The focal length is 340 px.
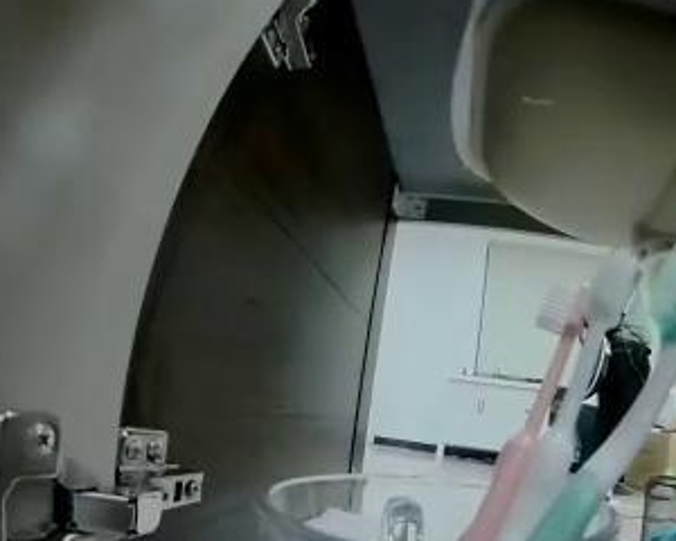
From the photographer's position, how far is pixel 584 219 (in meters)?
0.36

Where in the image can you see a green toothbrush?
[641,411]

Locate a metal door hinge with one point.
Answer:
(104,506)

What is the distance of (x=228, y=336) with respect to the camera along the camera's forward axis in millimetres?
205

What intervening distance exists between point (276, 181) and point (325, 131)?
0.10 m

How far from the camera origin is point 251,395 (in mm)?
222

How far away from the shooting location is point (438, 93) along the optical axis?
43.8 centimetres

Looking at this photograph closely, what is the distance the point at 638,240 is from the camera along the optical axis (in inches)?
12.22

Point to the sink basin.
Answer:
(668, 113)

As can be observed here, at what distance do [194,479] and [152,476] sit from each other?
2.7cm

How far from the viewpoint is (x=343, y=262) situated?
388mm

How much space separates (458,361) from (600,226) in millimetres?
3387

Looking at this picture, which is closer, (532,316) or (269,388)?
(269,388)

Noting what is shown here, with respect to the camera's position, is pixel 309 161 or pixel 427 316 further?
pixel 427 316

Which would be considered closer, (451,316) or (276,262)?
(276,262)

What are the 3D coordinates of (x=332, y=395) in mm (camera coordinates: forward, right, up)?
(359, -10, -134)

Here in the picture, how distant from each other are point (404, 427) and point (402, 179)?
3.24 metres

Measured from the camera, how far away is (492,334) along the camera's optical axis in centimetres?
349.9

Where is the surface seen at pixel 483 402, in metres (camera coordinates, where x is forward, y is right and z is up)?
(2.638, 1.261, -1.120)

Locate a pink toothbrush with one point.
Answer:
[505,494]

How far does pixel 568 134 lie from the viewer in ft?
0.98
